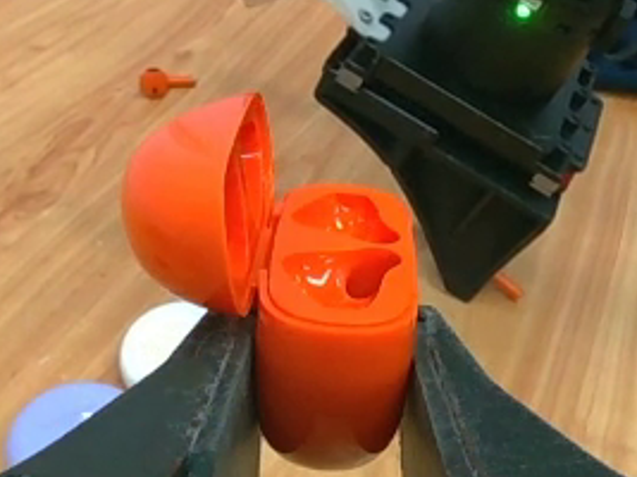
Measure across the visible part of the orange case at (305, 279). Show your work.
True size ≈ 4.7 cm
Opposite edges: (187, 114), (399, 410)
Size in pixels = √((399 − 187)² + (410 − 114)²) = 364 px
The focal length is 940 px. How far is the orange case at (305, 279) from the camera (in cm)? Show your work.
Distance from the camera = focal length × true size ÷ size in pixels = 940 × 4.7 ÷ 364 = 12.1 cm
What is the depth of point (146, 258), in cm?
11.6
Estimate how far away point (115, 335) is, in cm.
37.6
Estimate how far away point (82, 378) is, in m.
0.36
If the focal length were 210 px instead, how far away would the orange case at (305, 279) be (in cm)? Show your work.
Distance from the camera = focal length × true size ÷ size in pixels = 210 × 4.7 ÷ 364 = 2.7 cm
